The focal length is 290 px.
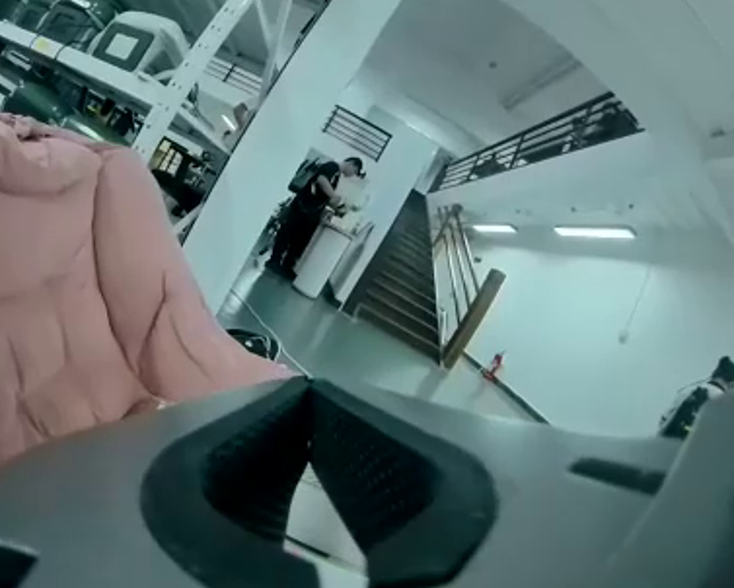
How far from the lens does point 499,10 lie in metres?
3.32

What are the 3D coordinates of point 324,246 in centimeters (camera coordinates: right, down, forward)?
(-43.4, -48.5, 297.1)

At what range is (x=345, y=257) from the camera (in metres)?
3.48

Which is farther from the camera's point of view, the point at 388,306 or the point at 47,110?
the point at 388,306

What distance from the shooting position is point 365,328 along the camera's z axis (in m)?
3.31

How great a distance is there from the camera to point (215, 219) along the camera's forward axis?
1014mm

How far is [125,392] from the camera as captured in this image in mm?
440

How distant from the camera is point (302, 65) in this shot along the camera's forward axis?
937mm

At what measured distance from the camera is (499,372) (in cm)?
450.7

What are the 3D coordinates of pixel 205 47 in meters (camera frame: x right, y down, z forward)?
(-0.374, -0.595, 0.484)

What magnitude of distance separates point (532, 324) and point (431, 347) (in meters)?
1.75

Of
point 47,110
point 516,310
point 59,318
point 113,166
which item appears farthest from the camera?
point 516,310

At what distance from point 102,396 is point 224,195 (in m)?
0.85

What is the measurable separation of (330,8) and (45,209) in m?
1.31

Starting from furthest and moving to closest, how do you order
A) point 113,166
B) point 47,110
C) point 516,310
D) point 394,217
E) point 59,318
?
1. point 516,310
2. point 394,217
3. point 47,110
4. point 113,166
5. point 59,318

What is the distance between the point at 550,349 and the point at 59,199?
477.6cm

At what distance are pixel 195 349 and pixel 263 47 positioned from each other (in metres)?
1.12

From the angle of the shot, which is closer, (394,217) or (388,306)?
(394,217)

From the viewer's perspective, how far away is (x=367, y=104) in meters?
6.74

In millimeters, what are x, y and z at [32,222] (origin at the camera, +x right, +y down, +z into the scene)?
(-422, -71, 220)

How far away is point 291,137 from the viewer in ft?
3.41

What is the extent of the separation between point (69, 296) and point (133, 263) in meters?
0.14

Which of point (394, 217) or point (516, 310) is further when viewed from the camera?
point (516, 310)
